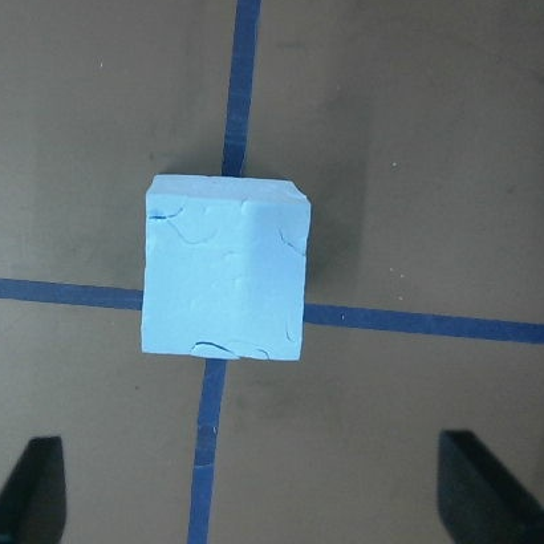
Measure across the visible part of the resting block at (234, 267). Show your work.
Physical span ≈ 5.9 cm
Endpoints: (147, 264), (304, 271)
Span in pixels = sqrt((304 - 147)^2 + (271 - 264)^2) = 157 px
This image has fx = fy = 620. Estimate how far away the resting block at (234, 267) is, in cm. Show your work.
Distance from the camera = focal length * physical span / span in pixels = 620 * 5.9 / 157 = 23.3 cm
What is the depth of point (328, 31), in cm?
27.2
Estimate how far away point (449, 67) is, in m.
0.274
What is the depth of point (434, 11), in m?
0.269
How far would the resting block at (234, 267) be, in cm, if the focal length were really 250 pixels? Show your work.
Distance from the camera = focal length * physical span / span in pixels = 250 * 5.9 / 157 = 9.4 cm
